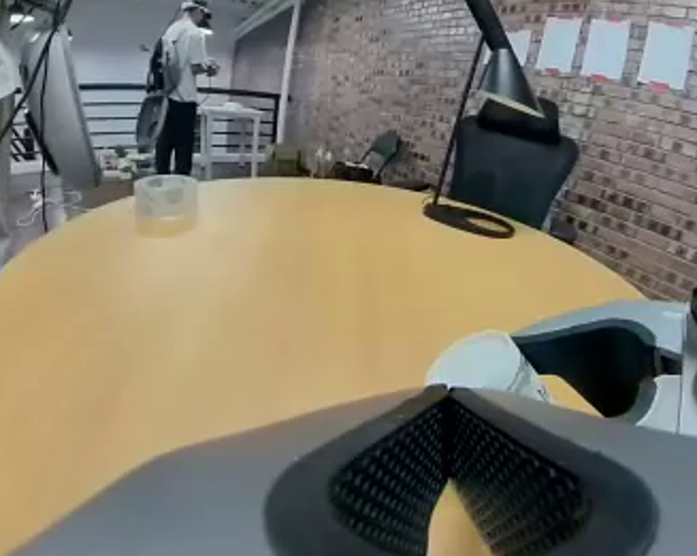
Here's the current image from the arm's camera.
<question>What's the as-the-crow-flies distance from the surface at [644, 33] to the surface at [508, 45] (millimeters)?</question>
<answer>1158 mm</answer>
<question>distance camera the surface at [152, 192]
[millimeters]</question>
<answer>541 mm</answer>
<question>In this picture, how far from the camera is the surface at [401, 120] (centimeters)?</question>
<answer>237.8 cm</answer>
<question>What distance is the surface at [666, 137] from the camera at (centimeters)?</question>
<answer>83.4 cm</answer>
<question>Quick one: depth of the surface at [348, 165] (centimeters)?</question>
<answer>259.8 cm</answer>
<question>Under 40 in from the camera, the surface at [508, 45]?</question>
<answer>yes</answer>
